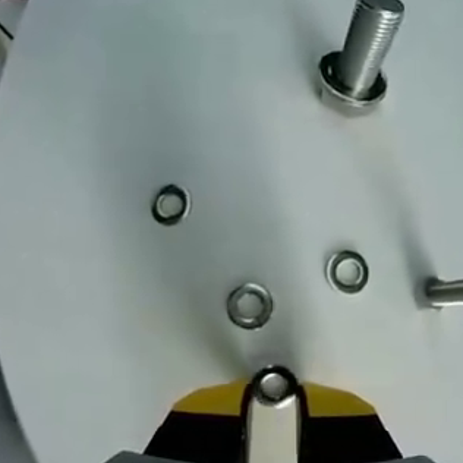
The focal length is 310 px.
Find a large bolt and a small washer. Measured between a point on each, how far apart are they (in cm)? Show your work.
Large bolt: at (353, 78), depth ≈ 12.1 cm
Small washer: at (346, 268), depth ≈ 13.0 cm
Gap in the image plane ≈ 8.6 cm
Depth gap = 13.0 - 12.1 = 0.9 cm
Distance = sqrt(gap in the image plane^2 + depth gap^2) = sqrt(8.6^2 + 0.9^2) = 8.6 cm
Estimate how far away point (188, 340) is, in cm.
12.5
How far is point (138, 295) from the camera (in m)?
0.128
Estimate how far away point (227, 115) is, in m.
0.144
